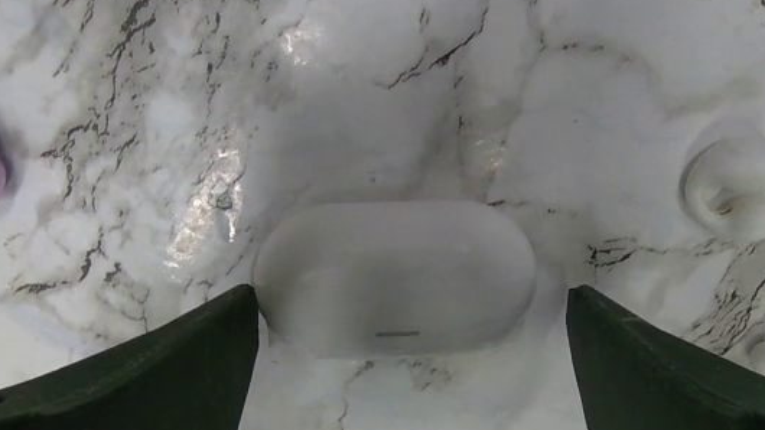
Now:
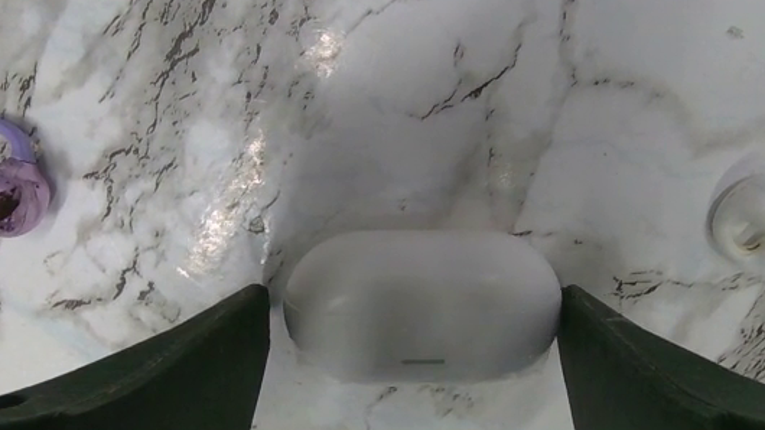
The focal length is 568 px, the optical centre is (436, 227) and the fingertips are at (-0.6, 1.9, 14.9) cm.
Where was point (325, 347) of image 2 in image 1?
[299, 323]
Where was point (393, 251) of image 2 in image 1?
[362, 223]
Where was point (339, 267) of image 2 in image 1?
[311, 242]
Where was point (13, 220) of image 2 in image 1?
out of view
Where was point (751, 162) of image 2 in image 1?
[722, 125]
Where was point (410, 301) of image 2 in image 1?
[381, 272]
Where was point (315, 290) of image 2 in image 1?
[286, 266]
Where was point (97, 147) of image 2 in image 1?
[53, 124]
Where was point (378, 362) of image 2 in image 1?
[354, 337]
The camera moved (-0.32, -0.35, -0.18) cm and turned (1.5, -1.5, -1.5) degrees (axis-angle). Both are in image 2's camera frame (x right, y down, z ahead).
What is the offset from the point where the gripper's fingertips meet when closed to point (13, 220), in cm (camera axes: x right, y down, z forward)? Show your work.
Match in image 1: out of view, so can't triangulate
Estimated depth ≈ 13.2 cm
Right of the camera ≈ -10.0 cm
Down from the camera ≈ -0.2 cm
From the fingertips = (right, down, depth) - fingertips = (-10.0, -0.2, 13.2) - (-0.6, 1.9, 14.9) = (-9.4, -2.1, -1.7) cm
Would closing now pinch that exact spot? no
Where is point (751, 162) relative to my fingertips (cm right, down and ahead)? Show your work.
Match in image 1: (722, 125)
Lens distortion: small
Without the rotation = (722, 125) rotated by (-1.5, 1.5, 1.5) degrees = (742, 147)
Parallax in y = 147 - 162 = -15 px
Pixels from centre = 147 - 227 = -80 px
Depth = (focal length × move down - pixels from centre × move ahead) / parallax = (568 × (-0.35) - (-80) × (-0.18)) / (-15) = (-198.8 - 14.4) / (-15) = -213.2 / (-15) = 14.2 cm
Right of the camera = (x - centre x) × depth / focal length = (751 - 436) × 14.2 / 568 = 7.9 cm
Down from the camera = (y - centre y) × depth / focal length = (162 - 227) × 14.2 / 568 = -1.6 cm
From the fingertips = (right, down, depth) - fingertips = (7.9, -1.6, 14.2) - (-0.6, 1.9, 14.9) = (8.5, -3.5, -0.7) cm
Would closing now pinch that exact spot? no
